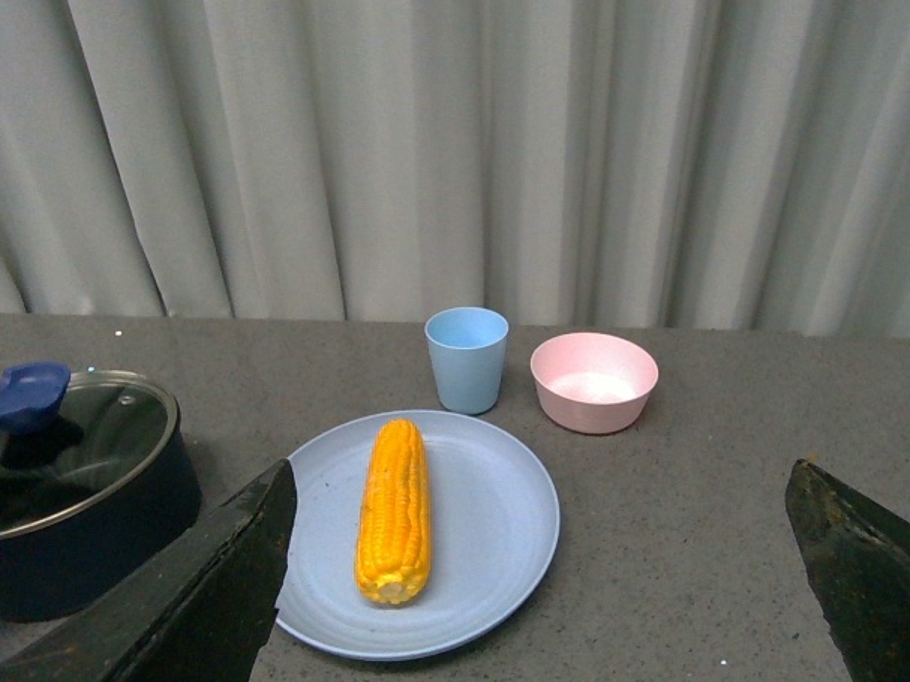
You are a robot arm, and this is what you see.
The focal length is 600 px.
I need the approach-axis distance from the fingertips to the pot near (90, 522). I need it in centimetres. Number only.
18.5
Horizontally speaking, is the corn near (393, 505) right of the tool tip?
no
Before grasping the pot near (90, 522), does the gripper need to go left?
yes
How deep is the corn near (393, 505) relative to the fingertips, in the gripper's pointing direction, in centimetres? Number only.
22.0
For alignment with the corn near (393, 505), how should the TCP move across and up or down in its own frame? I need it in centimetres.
6.8 to the left, then 23.1 down
